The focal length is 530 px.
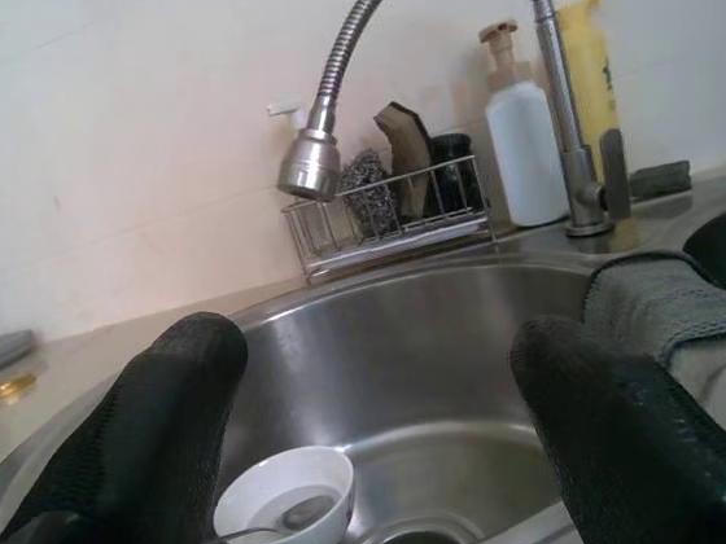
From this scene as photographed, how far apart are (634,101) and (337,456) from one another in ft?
1.427

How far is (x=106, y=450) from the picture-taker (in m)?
0.061

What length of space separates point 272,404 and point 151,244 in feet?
0.931

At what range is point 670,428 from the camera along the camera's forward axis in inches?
2.52

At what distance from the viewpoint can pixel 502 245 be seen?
0.490m

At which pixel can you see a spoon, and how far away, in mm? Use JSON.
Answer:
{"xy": [305, 512], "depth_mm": 433}

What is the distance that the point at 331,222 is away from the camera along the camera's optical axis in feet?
1.803

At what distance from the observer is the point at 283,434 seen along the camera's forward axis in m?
0.494

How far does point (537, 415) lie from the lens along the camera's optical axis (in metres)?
0.098

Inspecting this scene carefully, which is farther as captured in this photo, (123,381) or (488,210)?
(488,210)

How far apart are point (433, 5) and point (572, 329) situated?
20.23 inches

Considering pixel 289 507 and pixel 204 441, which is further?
pixel 289 507

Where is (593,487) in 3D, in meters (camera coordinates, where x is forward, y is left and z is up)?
(0.077, -0.033, -0.031)

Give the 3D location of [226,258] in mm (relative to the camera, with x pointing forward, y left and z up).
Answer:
(633, 166, 16)

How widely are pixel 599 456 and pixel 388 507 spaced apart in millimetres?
425

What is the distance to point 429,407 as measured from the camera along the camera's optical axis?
0.511m

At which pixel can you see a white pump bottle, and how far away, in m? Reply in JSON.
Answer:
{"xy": [525, 131], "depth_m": 0.484}

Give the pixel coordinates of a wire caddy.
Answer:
[388,220]

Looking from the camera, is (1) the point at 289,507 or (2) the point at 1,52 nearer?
(1) the point at 289,507

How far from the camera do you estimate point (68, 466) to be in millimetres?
60
